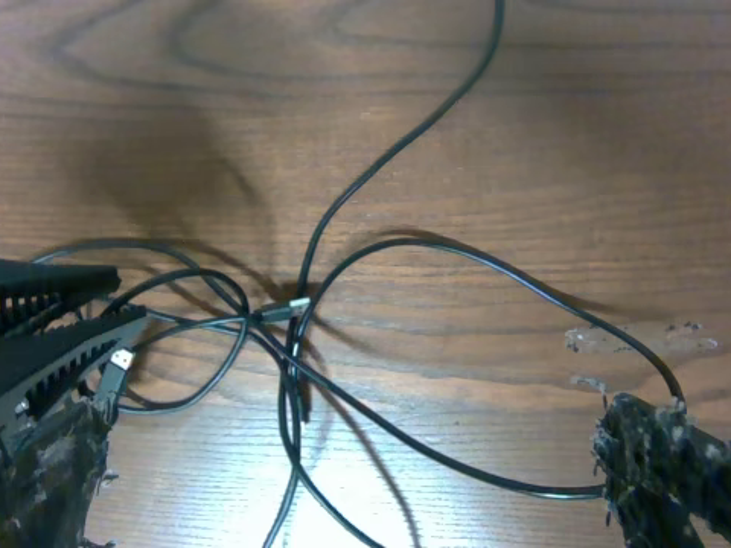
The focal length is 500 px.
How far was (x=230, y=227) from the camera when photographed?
1.059ft

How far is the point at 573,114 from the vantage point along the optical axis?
0.300 m

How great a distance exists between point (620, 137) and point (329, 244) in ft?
0.606

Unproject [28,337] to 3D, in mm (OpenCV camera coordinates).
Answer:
(-128, 24, 180)

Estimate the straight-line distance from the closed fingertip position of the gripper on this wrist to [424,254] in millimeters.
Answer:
222

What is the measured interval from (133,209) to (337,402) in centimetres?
19.0

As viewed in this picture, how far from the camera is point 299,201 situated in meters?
0.318

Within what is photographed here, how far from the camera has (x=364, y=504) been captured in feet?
1.007

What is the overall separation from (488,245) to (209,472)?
23.1 centimetres

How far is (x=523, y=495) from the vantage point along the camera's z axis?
11.67 inches

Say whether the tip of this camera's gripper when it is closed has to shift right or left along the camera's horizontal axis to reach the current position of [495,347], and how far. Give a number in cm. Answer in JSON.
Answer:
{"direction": "right", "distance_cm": 8.3}

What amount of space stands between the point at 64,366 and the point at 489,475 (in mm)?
238

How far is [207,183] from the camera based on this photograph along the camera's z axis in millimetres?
326

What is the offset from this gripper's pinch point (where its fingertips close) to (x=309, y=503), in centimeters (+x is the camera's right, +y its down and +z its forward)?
(-3.0, 11.1, 21.6)

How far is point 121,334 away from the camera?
22.0 centimetres

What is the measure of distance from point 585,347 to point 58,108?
0.387 meters

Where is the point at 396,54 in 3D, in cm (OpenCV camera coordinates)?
(2.0, -14.0, 31.4)

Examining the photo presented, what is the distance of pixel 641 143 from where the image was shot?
29.5 cm

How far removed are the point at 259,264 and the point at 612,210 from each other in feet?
0.714

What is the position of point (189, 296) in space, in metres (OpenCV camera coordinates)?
(-0.118, 0.015, 0.324)

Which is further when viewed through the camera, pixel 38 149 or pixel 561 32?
pixel 38 149

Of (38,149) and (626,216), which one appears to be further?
(38,149)

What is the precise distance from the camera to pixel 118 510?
12.82 inches

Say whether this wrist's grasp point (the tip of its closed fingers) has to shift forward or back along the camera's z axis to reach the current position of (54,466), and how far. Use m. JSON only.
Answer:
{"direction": "back", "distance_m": 0.022}

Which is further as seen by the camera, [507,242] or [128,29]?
[128,29]
